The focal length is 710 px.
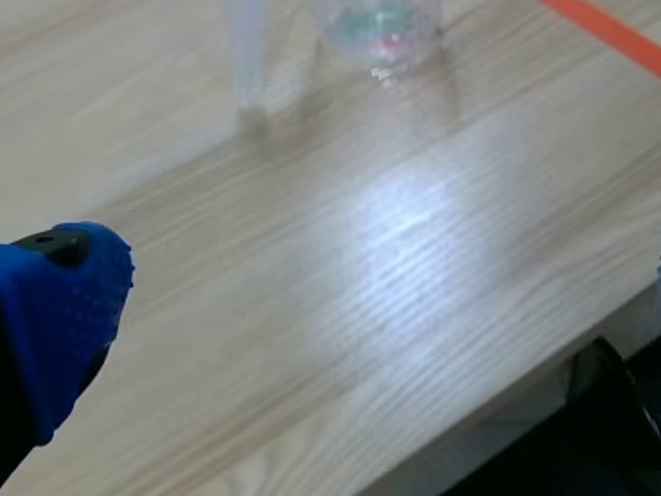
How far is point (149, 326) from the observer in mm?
325

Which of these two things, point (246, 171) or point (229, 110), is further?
point (229, 110)

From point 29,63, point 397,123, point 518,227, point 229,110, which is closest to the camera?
point 518,227

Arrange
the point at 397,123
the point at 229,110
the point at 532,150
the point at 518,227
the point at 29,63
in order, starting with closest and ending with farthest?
the point at 518,227 < the point at 532,150 < the point at 397,123 < the point at 229,110 < the point at 29,63

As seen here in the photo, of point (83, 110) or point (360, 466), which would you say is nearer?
point (360, 466)

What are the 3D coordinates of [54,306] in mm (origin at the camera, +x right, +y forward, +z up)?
(-36, 92, -8)

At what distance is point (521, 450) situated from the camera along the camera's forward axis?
501 mm

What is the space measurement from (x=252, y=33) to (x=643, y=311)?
0.236 metres

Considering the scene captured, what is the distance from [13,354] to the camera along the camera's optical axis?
8.7 centimetres

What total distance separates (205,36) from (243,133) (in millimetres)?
97

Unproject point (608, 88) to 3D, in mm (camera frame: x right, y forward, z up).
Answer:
(148, 370, 85)

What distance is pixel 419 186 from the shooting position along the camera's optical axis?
350 millimetres

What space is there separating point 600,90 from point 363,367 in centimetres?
20.0

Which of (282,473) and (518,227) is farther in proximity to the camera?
(518,227)

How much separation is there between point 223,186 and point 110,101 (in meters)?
0.108

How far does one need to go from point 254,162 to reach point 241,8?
80mm

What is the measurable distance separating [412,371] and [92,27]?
33.0 cm

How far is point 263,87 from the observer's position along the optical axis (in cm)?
40.8

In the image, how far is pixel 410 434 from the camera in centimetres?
27.8

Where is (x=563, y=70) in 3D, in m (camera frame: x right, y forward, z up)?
(0.128, 0.383, 0.098)

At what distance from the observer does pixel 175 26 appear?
45.8 cm

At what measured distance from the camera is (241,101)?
0.405m

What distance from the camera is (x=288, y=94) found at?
0.403m
